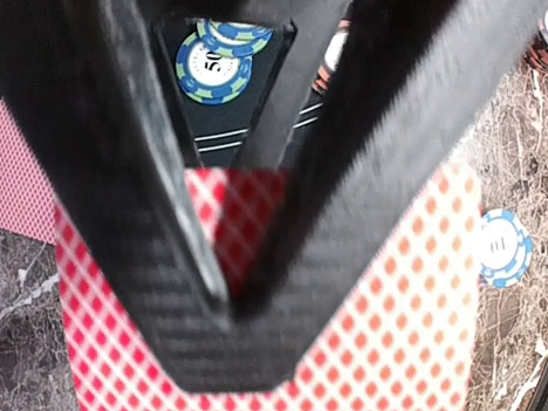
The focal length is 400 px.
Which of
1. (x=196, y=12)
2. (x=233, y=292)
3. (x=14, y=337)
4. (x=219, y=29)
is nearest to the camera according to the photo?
(x=233, y=292)

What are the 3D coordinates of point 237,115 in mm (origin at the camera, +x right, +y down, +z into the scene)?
(-19, -47, 207)

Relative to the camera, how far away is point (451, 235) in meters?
0.050

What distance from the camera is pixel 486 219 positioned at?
0.661 feet

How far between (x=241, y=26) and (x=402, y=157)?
0.178 meters

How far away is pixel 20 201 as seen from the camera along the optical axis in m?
0.200

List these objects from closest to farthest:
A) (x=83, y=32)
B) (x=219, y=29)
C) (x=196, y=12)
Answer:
(x=83, y=32)
(x=196, y=12)
(x=219, y=29)

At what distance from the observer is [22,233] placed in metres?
0.202

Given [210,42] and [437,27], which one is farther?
[210,42]

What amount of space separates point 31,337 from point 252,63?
0.698 ft

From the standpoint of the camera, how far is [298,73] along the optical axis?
10.0cm

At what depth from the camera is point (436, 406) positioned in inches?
2.04

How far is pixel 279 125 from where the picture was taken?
0.341ft

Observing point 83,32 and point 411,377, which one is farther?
point 411,377

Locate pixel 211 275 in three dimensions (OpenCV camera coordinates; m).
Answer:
(-0.007, 0.008, 0.046)

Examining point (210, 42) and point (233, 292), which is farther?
point (210, 42)

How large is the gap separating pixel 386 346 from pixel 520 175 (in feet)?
0.724

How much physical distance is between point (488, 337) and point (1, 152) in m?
0.322

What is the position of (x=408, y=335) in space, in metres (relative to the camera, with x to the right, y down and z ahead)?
(0.018, 0.018, 0.051)

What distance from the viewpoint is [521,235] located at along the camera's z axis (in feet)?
0.668

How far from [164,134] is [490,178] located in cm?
22.6

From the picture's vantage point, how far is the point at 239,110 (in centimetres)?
20.7
